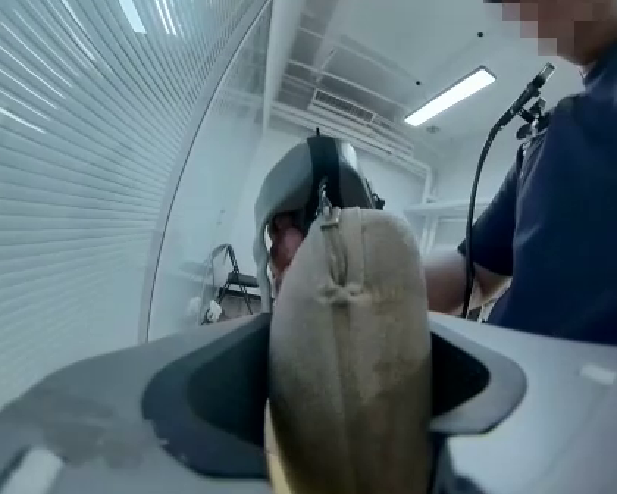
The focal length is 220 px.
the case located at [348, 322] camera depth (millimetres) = 83
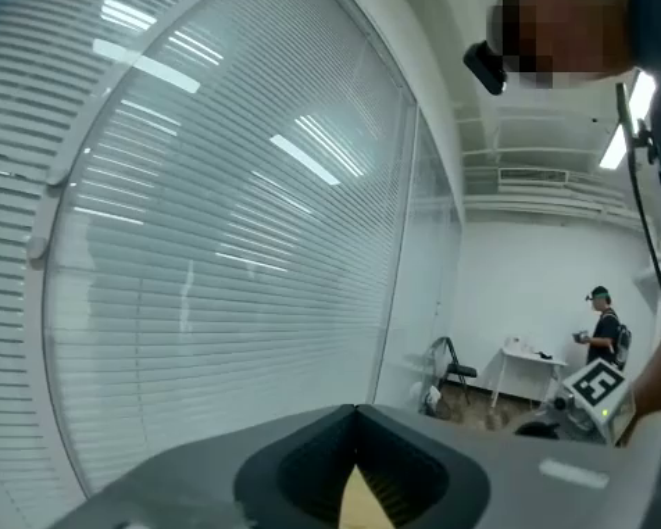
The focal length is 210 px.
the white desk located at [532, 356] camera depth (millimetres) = 1967
